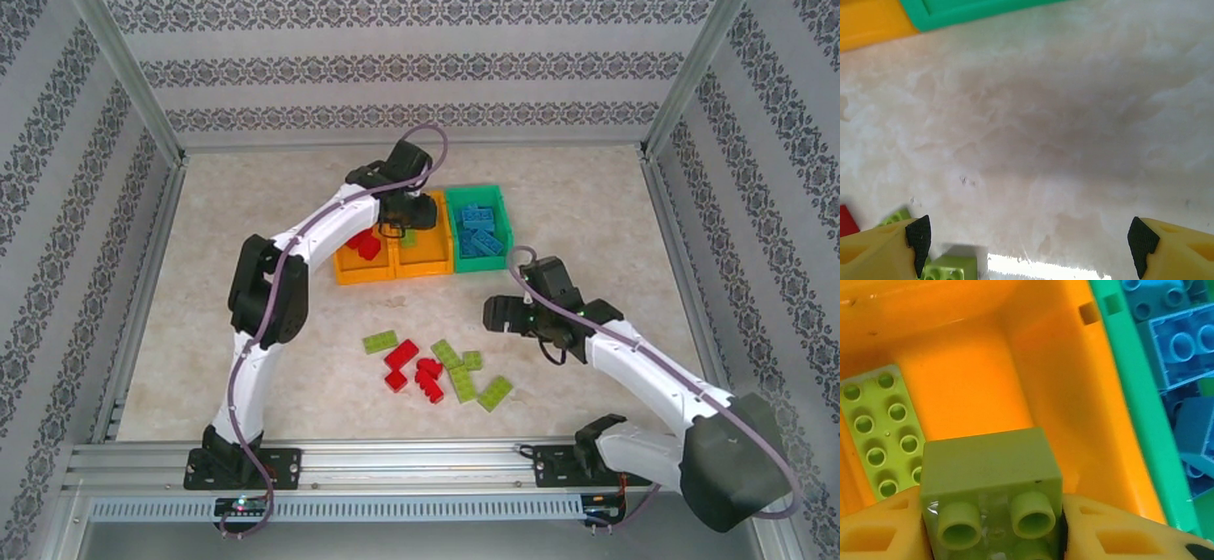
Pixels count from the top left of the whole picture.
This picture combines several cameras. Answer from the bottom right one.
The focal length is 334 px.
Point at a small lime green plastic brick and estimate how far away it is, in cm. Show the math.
Pixel: (988, 473)
Endpoints: (924, 518), (1062, 500)
Span in pixels = √((1062 − 924)² + (518 − 500)²) = 139 px
Real span ≈ 3.1 cm
Depth = focal length × real span ÷ span in pixels = 334 × 3.1 ÷ 139 = 7.4 cm
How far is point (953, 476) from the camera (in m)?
0.07
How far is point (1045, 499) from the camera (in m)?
0.07
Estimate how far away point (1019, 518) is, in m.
0.07
